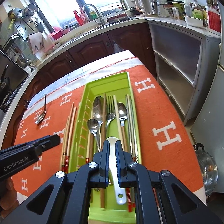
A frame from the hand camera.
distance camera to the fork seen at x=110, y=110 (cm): 23.8
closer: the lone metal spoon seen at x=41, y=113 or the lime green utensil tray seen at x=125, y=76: lime green utensil tray
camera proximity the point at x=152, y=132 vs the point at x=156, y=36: point at x=152, y=132
